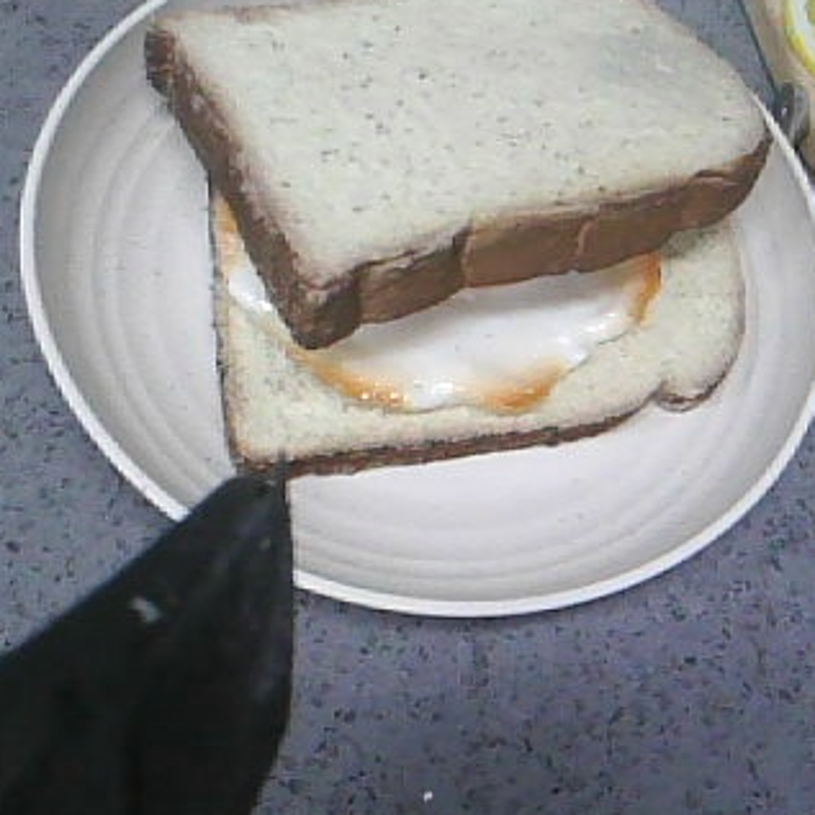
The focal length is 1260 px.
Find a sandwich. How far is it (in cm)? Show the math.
Pixel: (482, 183)
Edges: (214, 247), (751, 184)
Size in pixels = √((751 - 214)² + (247 - 184)²) = 541 px
Real size ≈ 12.9 cm
Distance from the camera = focal length · real size / size in pixels = 1260 · 12.9 / 541 = 30.0 cm
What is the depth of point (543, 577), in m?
0.281
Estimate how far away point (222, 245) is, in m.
0.296
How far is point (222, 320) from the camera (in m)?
0.292
